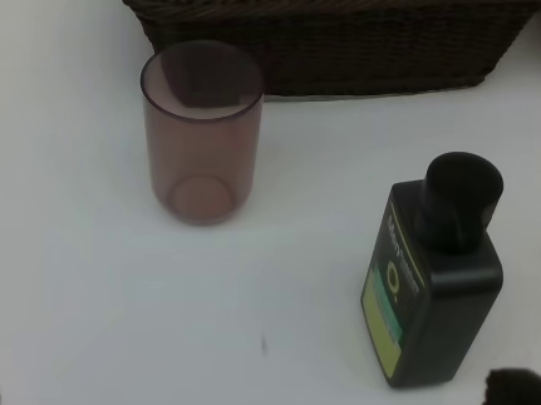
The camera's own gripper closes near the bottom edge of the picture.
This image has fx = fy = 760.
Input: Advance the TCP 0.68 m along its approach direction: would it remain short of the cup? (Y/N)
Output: N
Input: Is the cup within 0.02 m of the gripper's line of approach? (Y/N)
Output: N
